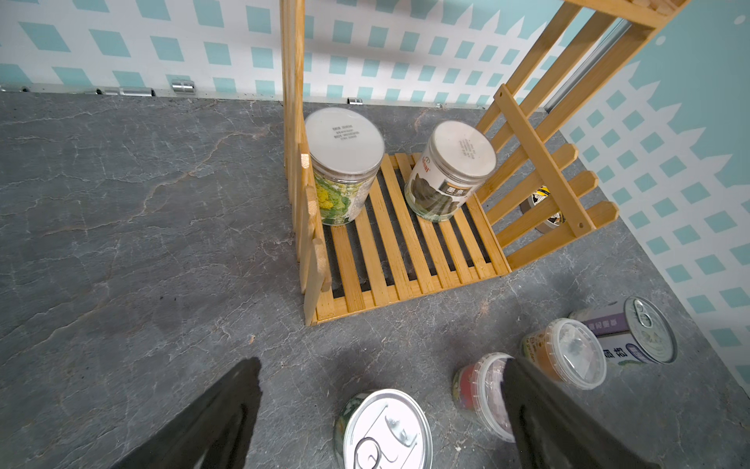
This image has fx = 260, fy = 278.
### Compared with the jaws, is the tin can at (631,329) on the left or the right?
right

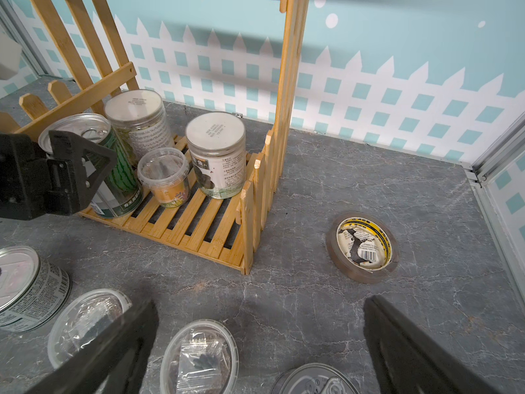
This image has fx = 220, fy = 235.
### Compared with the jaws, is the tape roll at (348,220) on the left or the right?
right

